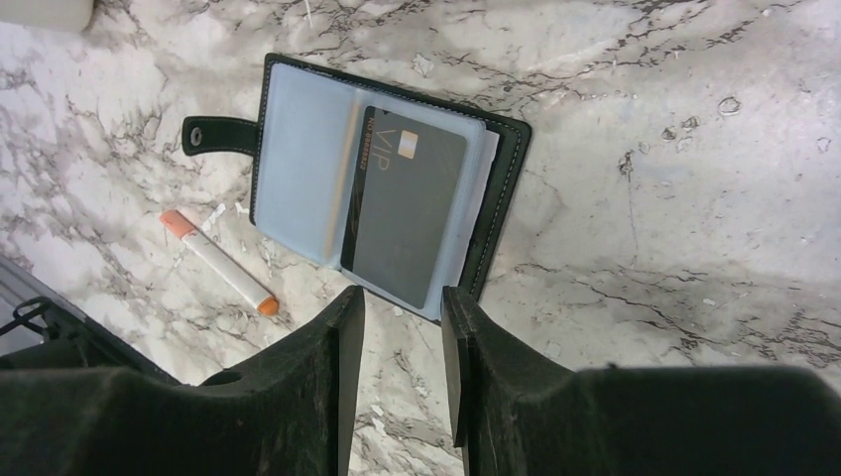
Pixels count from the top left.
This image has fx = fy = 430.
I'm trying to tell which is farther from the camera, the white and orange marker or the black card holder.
The white and orange marker.
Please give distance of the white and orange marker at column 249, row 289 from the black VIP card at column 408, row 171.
15.1 cm.
